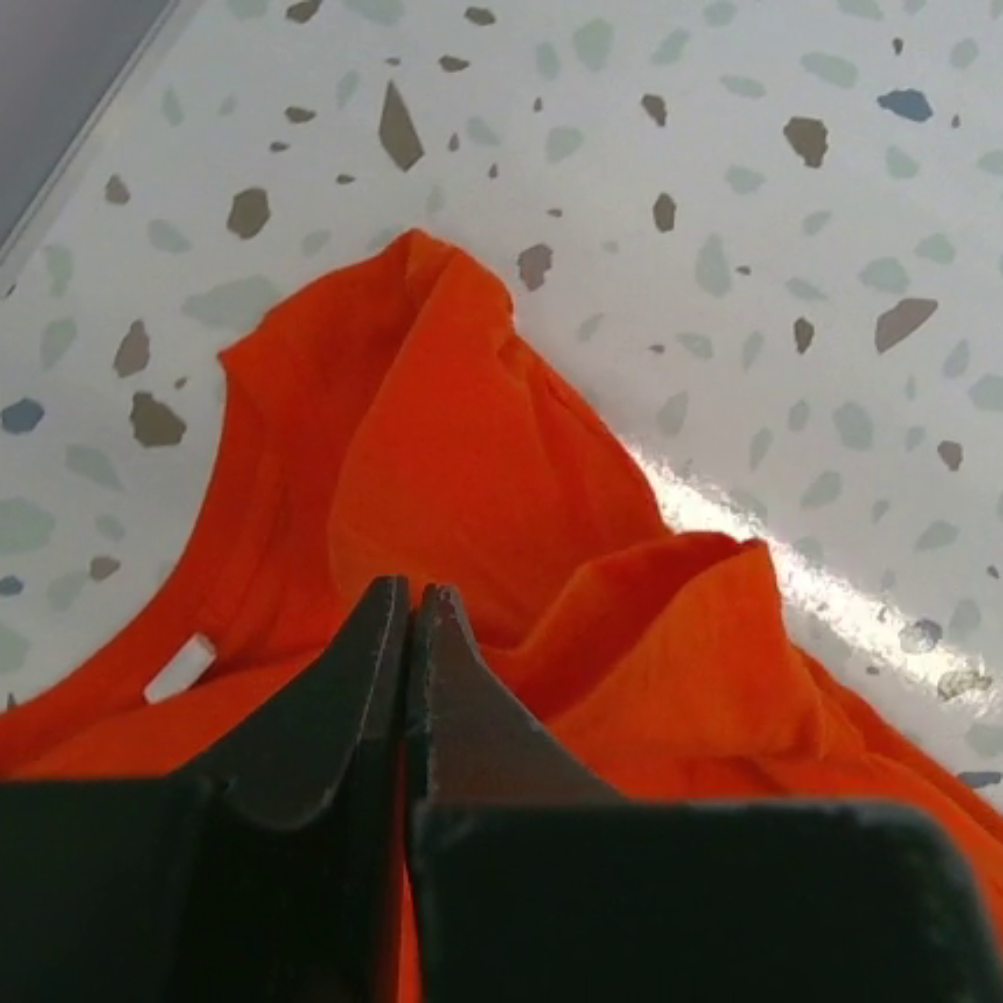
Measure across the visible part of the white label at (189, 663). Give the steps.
Actual span ≈ 2.7 cm
Opposite edges: (155, 701), (208, 642)
Apparent span = sqrt((208 - 155)^2 + (701 - 642)^2) = 79 px
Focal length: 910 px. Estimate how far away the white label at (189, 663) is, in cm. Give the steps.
Depth = focal length * actual span / apparent span = 910 * 2.7 / 79 = 31.1 cm
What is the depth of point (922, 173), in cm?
32.5
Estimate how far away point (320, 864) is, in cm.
4.6
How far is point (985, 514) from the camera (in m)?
0.321
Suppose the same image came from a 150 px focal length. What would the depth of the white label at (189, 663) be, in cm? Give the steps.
Depth = focal length * actual span / apparent span = 150 * 2.7 / 79 = 5.1 cm
